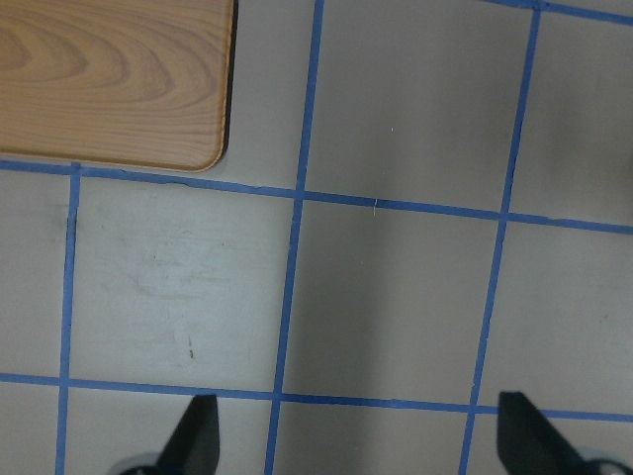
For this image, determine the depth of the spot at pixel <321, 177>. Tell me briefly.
Roughly 51.4cm from the viewpoint.
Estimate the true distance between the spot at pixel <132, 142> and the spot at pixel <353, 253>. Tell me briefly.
27.1cm
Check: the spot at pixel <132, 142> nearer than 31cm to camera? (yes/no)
No.
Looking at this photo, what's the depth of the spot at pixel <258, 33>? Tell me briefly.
Looks like 49.0cm.
